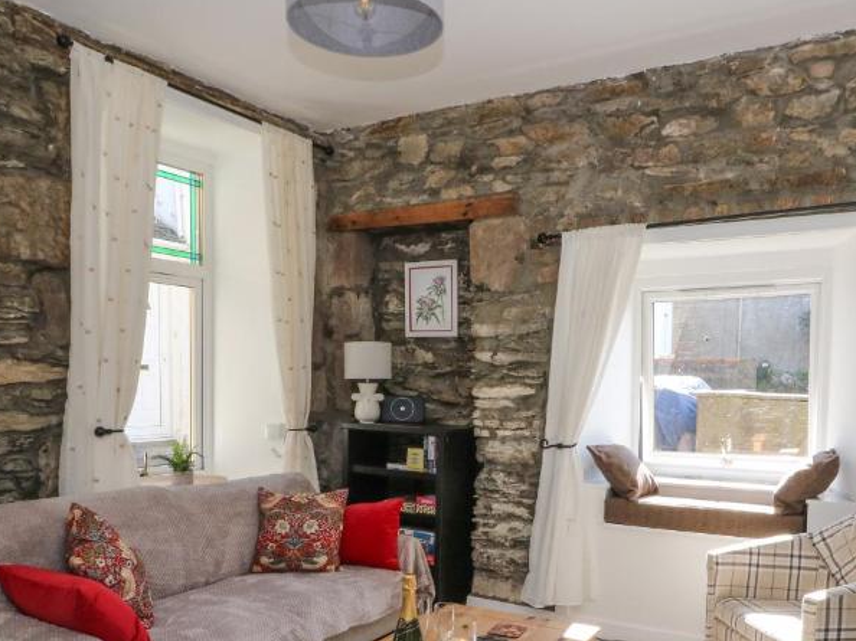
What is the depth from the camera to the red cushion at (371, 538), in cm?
373.0
